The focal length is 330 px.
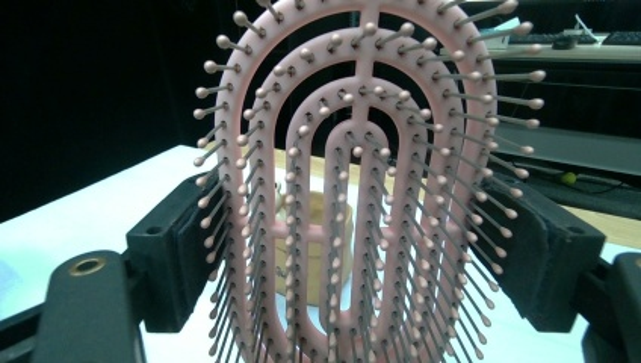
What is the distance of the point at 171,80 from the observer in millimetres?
1361

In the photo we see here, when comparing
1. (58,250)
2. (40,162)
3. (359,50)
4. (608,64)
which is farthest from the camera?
(40,162)

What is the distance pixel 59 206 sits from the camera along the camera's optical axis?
45.9 centimetres

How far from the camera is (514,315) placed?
264mm

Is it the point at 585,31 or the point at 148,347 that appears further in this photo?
the point at 585,31

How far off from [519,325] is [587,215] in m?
0.241

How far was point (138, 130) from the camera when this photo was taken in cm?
127.2

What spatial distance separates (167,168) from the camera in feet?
1.794

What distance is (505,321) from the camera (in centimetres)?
26.1

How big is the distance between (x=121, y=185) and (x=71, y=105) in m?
0.749

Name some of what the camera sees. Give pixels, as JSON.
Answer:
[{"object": "tan holder", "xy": [315, 253]}, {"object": "pink vented hairbrush", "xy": [363, 197]}]

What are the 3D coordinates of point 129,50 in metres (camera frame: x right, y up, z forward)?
(-0.686, 0.470, 1.174)

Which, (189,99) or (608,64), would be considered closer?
(608,64)

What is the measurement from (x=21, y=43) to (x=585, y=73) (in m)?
1.500

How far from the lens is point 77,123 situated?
41.51 inches

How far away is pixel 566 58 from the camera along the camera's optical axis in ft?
2.929

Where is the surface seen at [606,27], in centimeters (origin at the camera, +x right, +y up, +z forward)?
(129.1, 68.9, 147.1)

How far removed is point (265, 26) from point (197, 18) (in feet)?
4.938
